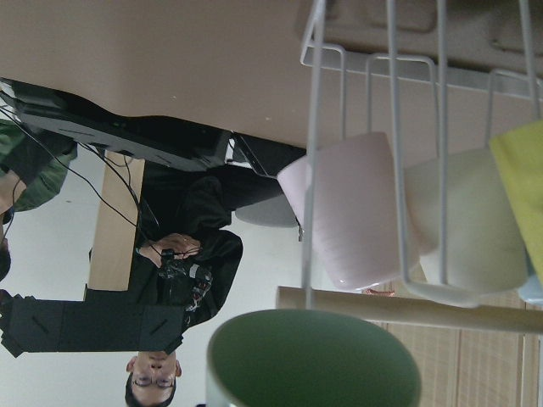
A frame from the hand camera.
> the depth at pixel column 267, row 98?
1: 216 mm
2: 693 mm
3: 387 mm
3: 387 mm
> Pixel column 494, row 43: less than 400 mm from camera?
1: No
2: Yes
2: Yes
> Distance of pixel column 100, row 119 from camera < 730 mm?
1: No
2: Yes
2: Yes
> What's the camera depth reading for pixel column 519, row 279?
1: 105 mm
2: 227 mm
2: 227 mm
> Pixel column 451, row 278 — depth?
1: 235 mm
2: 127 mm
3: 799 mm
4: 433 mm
1: 235 mm
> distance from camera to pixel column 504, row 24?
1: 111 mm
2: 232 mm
2: 232 mm
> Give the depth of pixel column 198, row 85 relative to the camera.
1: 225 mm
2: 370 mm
2: 370 mm
